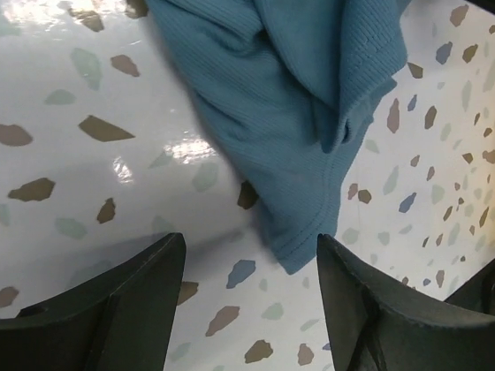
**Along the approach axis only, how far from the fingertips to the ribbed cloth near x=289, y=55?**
Approx. 0.051 m.

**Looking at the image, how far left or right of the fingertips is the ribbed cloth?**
Probably 0.017 m to the right.

